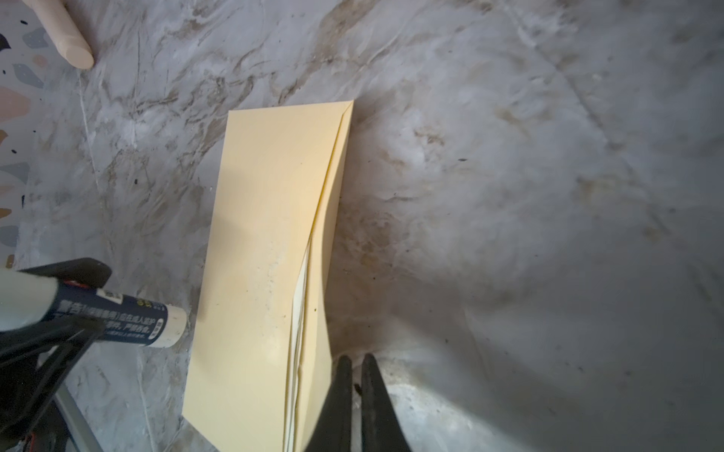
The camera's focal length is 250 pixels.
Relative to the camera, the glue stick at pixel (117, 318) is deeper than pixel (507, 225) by three centimetres.
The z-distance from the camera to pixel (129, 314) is fourteen centimetres.
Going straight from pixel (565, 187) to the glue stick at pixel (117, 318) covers twenty-two centimetres.
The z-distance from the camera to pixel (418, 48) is thirteen centimetres.
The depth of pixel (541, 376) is ten centimetres.
